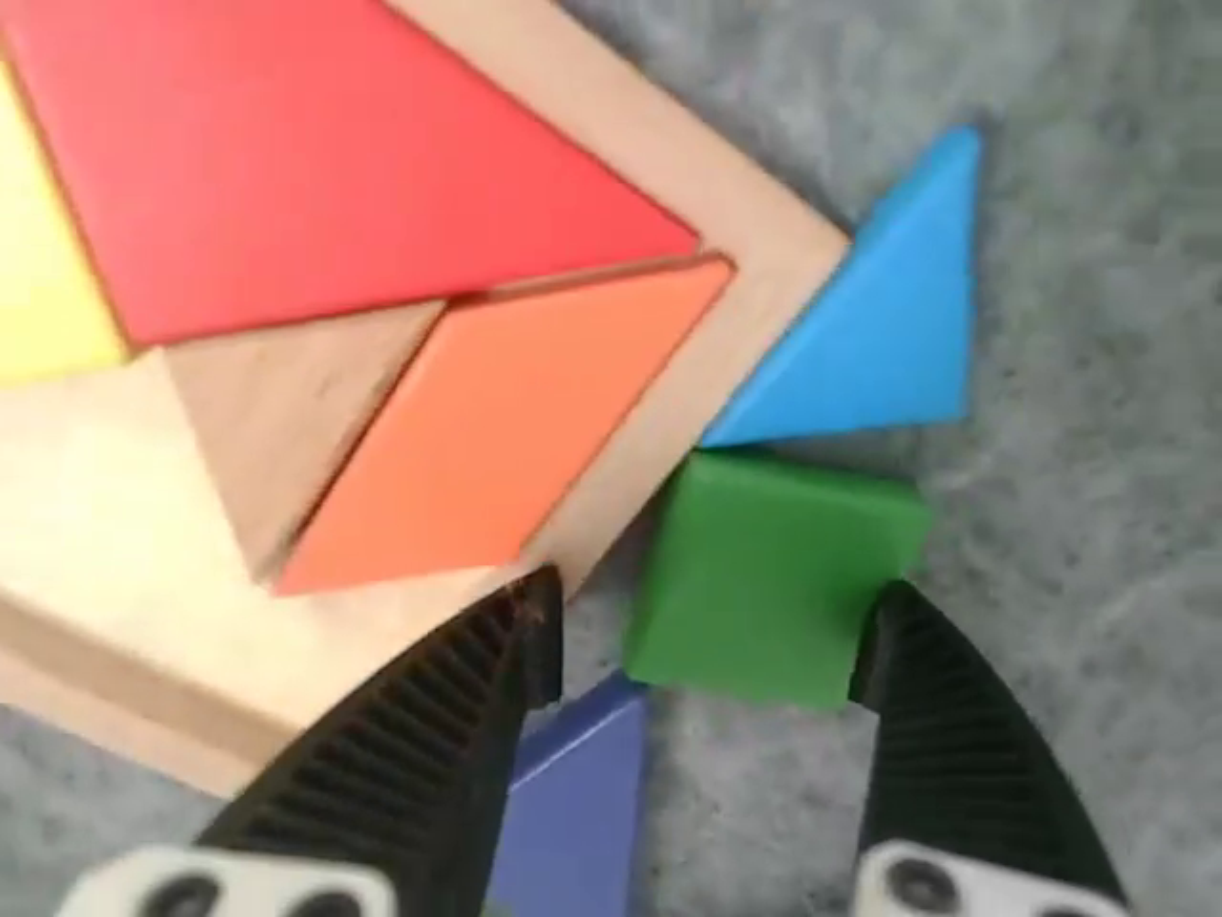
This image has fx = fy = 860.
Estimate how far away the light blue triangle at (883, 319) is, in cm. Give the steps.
True size ≈ 2.2 cm
Endpoints: (830, 280), (967, 381)
Size in the image = √((967 − 830)² + (381 − 280)²) = 170 px
Distance = focal length × true size ÷ size in the image = 860 × 2.2 ÷ 170 = 11.1 cm
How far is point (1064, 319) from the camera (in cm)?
11.5
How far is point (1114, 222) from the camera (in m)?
0.110
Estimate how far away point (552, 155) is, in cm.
9.6
